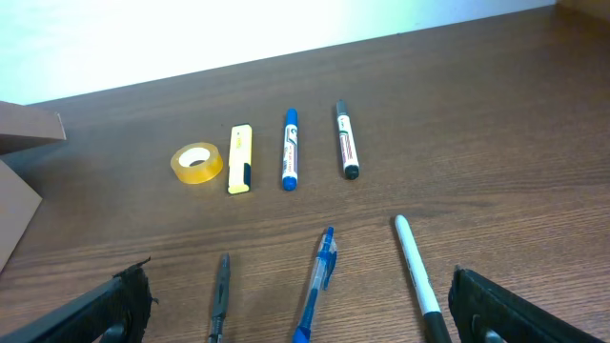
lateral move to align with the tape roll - 123 millimetres to the left
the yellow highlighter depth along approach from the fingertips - 263 millimetres
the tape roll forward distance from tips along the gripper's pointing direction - 240 millimetres
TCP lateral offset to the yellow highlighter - 73 millimetres to the left
